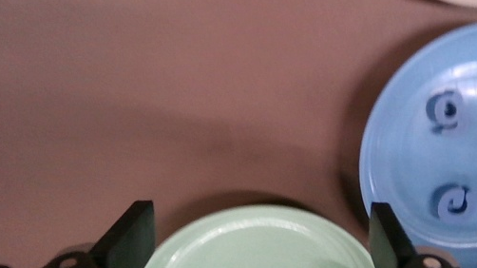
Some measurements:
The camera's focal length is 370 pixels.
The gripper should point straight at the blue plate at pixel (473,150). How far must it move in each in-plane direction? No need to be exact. 16 centimetres to the right / 0 centimetres up
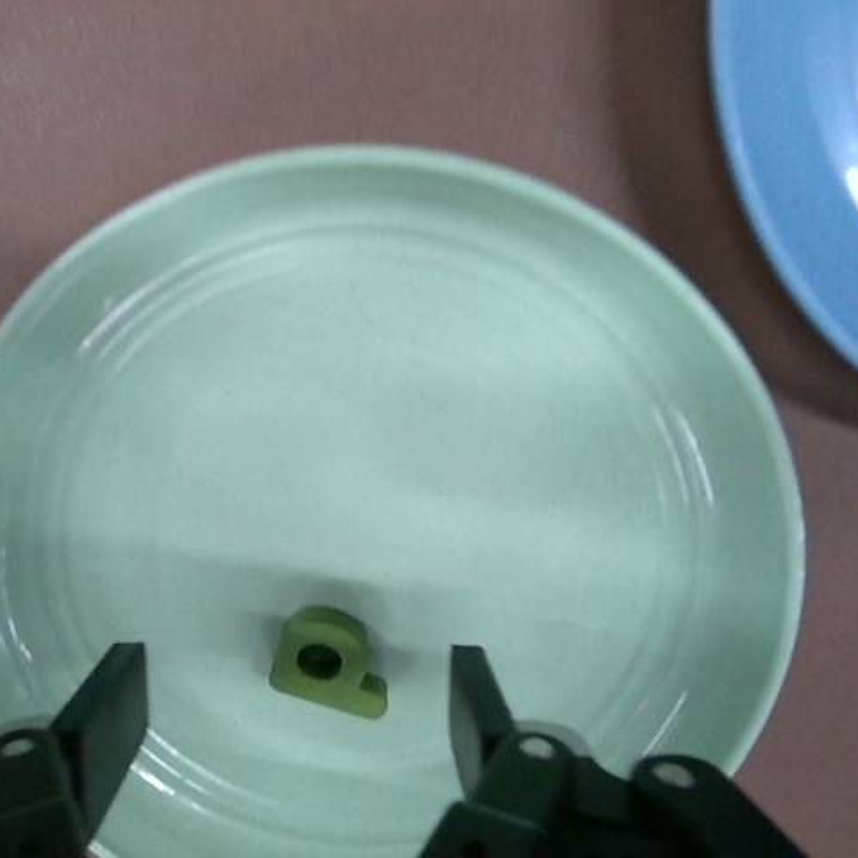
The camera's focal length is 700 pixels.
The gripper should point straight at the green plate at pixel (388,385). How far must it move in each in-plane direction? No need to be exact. 2 centimetres to the right / 7 centimetres up
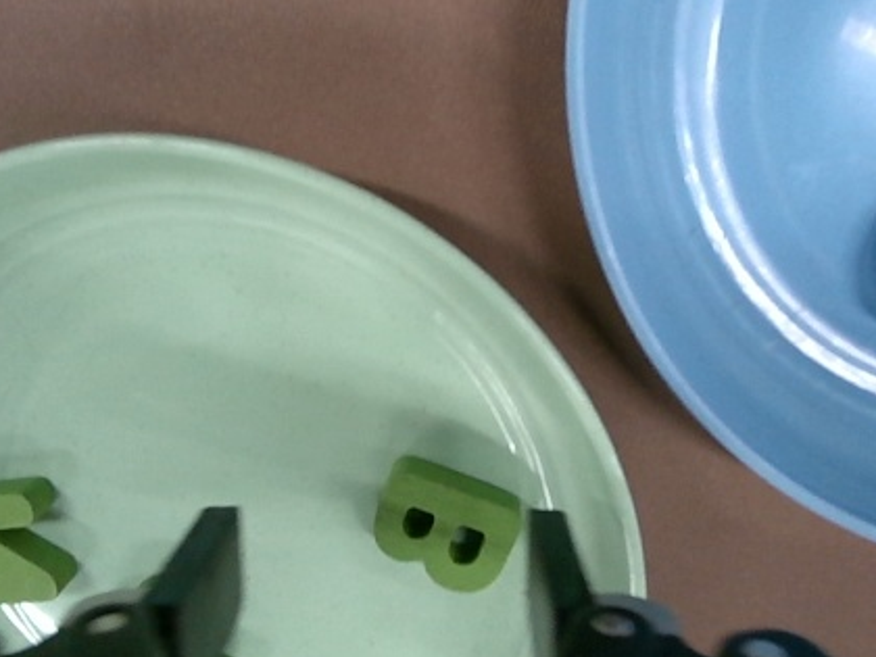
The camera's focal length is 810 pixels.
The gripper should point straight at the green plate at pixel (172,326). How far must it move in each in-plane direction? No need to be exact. 5 centimetres to the left / 5 centimetres up
